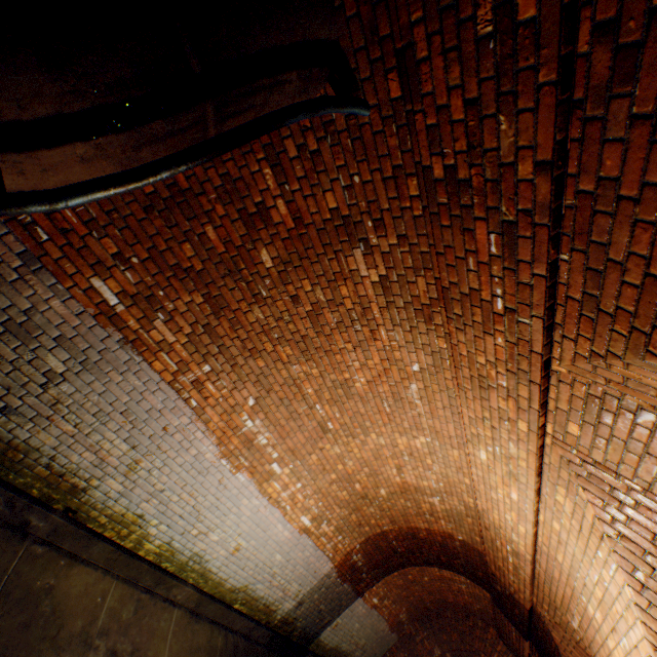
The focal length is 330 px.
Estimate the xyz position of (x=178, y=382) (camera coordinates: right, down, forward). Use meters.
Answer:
(-1.70, 0.61, 3.72)

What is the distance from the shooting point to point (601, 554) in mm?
2842

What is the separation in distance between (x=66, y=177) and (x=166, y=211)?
1189mm

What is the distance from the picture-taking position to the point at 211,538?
4.88 metres

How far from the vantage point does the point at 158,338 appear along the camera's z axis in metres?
3.43

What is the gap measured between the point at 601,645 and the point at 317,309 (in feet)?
15.4

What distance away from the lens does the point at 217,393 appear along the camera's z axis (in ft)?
13.2

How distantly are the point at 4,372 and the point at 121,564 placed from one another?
2.84m

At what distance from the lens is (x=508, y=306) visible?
2.22 metres

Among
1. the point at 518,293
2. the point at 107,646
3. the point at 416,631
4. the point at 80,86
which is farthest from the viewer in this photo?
the point at 416,631

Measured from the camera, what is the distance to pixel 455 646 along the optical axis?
10484mm

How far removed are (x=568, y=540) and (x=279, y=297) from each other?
3944 millimetres

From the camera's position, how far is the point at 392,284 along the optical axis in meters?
3.15

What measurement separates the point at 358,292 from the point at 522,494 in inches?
112

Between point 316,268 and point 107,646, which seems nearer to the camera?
point 316,268

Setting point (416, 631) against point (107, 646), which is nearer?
point (107, 646)

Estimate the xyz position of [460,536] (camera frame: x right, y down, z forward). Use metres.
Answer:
(2.64, 4.16, 6.57)

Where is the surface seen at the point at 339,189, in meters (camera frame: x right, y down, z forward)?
(0.09, -1.16, 2.73)

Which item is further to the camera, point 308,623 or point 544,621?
point 308,623

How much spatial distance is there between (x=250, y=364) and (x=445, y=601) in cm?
1111

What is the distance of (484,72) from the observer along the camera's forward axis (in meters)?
1.53

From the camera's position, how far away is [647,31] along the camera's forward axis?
1.11m

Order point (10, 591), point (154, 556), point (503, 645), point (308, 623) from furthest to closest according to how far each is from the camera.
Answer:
point (503, 645) → point (308, 623) → point (154, 556) → point (10, 591)
